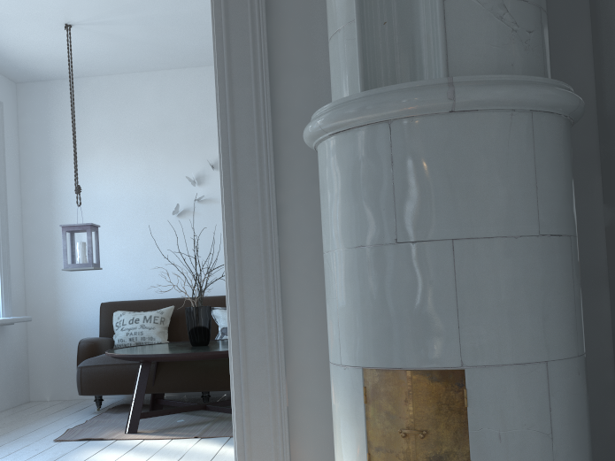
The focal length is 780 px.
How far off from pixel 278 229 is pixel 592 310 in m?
1.03

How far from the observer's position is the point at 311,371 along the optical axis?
2.58 m

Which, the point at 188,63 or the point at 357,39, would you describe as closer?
the point at 357,39

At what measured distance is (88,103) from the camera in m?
6.80

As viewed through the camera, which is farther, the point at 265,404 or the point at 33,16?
the point at 33,16

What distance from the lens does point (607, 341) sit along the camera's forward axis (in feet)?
8.33

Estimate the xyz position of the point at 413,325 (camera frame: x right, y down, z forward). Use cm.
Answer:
(26, 24, 197)

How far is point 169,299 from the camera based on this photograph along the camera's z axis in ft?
21.1

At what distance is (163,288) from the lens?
21.8 ft

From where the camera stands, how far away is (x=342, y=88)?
7.33 feet

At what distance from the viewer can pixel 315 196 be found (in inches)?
103

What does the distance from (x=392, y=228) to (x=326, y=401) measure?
32.0 inches

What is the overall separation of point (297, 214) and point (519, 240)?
86 centimetres

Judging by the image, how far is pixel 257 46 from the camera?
2.62m

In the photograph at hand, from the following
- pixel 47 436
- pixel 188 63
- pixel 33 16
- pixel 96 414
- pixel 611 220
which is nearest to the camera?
pixel 611 220

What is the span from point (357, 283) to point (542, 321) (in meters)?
0.47

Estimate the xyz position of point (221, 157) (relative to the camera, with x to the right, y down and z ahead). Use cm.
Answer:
(-29, -24, 260)

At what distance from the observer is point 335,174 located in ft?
7.08

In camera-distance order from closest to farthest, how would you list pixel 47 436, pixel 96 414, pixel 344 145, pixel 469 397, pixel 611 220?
pixel 469 397, pixel 344 145, pixel 611 220, pixel 47 436, pixel 96 414

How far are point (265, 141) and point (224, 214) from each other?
11.0 inches

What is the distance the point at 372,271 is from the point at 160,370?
388 centimetres

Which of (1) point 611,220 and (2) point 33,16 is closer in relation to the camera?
(1) point 611,220

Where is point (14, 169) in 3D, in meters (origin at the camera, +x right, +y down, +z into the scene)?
(-2.54, -0.53, 6.68)
